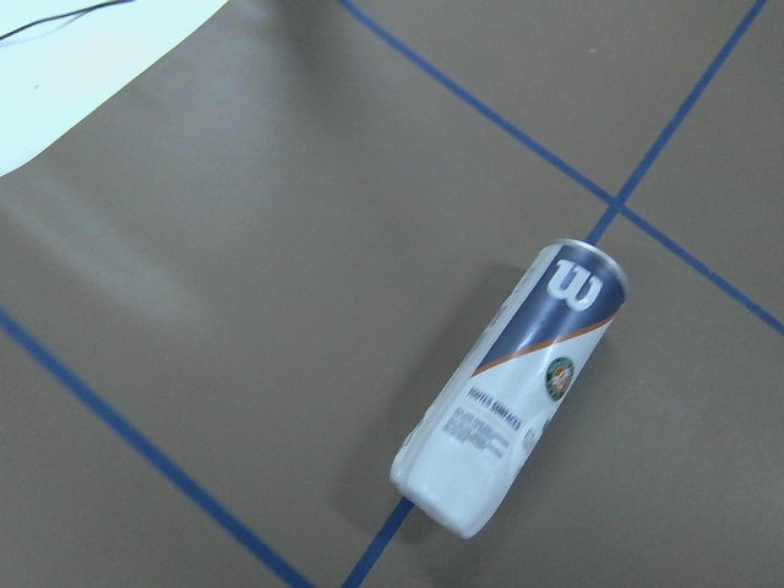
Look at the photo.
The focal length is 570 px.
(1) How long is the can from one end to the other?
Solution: 0.221 m
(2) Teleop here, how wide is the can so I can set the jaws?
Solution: 0.072 m
